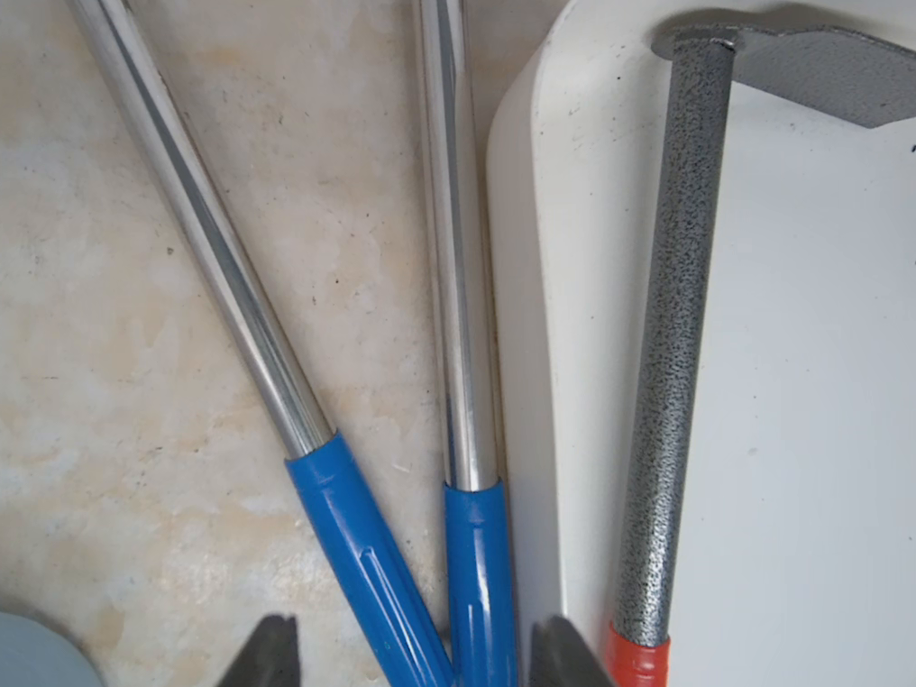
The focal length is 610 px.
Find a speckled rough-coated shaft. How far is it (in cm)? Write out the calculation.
Pixel: (704, 54)
Edge pixels: (638, 644), (706, 28)
Apparent size = sqrt((706 - 638)^2 + (644 - 28)^2) = 620 px
True size ≈ 22.1 cm
Depth = focal length * true size / apparent size = 610 * 22.1 / 620 = 21.7 cm
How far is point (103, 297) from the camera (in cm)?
23.7
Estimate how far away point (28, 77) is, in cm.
23.0
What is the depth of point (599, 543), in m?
0.271
